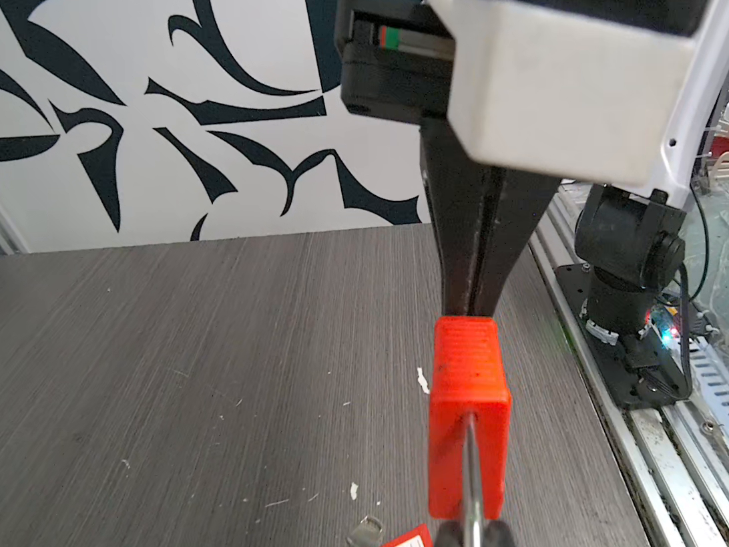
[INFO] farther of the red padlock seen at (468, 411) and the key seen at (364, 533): The key
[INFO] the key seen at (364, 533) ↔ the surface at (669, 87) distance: 33.6 cm
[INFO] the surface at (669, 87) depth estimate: 5.5 cm
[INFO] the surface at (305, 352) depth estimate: 48.2 cm
